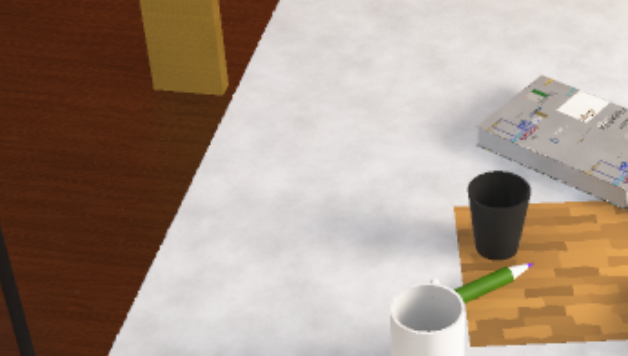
What's the depth to the marker located at (490, 282) in cm?

141cm.

Is the distance from the camera to the cup located at (498, 224) greater than the distance to the point at (547, 100)? Yes or no?

No.

Can you tell if the point at (498, 213) is closer to the camera than the point at (605, 115)? Yes or no?

Yes.

